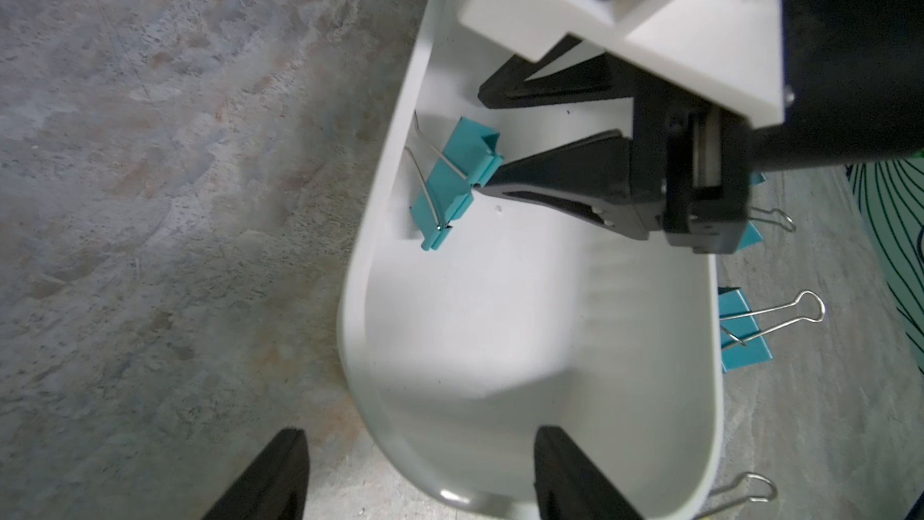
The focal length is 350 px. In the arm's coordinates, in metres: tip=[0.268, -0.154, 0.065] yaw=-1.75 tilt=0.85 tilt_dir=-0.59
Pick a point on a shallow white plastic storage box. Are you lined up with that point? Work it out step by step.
Shallow white plastic storage box: pixel (521, 361)
Where the gripper would land if lowered vertically: (364, 416)
Gap right in the picture ≈ 0.083 m
Gap up in the picture ≈ 0.019 m
Picture right, in the arm's axes = (cos(yaw), sin(yaw)) = (cos(-1.75), sin(-1.75)) = (-0.178, -0.984)
Picture up, in the arm's axes = (-sin(yaw), cos(yaw)) = (0.984, -0.178)
Move = gap right × picture right + gap up × picture up = 0.083 × (-0.178, -0.984) + 0.019 × (0.984, -0.178) = (0.004, -0.085) m
Target = tip + move = (0.268, -0.154) + (0.004, -0.085) = (0.272, -0.239) m
Length of the move = √(0.004² + (-0.085)²) = 0.085 m
Lined up (within 0.02 m)? 0.085 ≥ 0.02, so no
